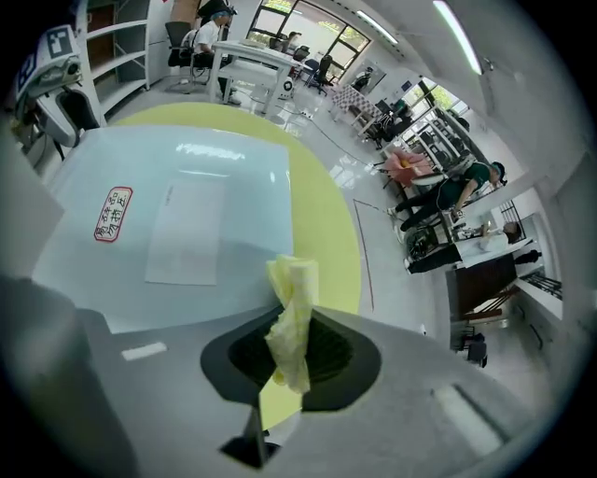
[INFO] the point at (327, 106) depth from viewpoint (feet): 8.8
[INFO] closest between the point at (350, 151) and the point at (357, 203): point at (357, 203)
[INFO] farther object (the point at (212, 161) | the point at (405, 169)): point at (405, 169)
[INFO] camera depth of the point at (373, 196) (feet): 6.2
